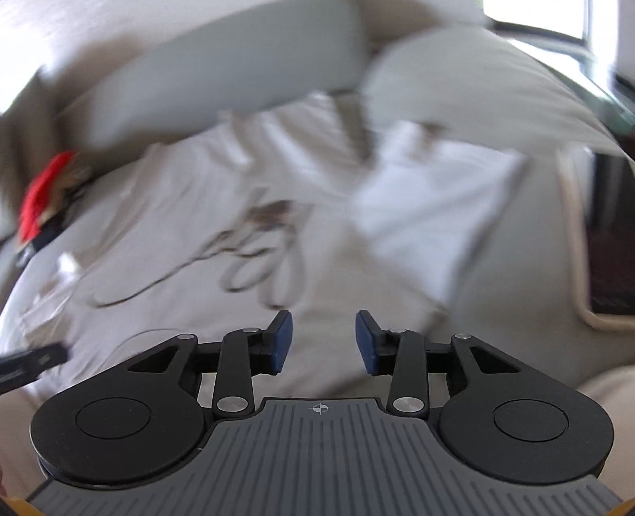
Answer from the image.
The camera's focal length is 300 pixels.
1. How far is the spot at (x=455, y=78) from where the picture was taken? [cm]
approximately 30.9 cm
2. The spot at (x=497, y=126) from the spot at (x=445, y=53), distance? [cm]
approximately 23.8 cm
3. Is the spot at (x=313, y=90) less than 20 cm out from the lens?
no
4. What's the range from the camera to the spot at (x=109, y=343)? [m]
approximately 0.229 m
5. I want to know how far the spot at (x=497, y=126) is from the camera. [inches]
approximately 9.1 in
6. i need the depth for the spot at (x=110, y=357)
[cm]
approximately 21.5 cm
